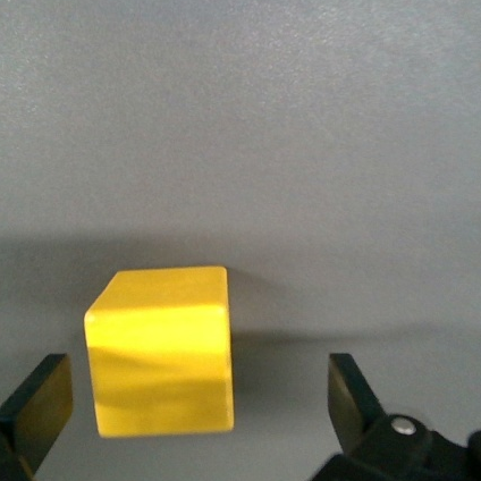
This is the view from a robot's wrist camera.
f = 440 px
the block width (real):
1.9 inches
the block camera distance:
5.9 inches
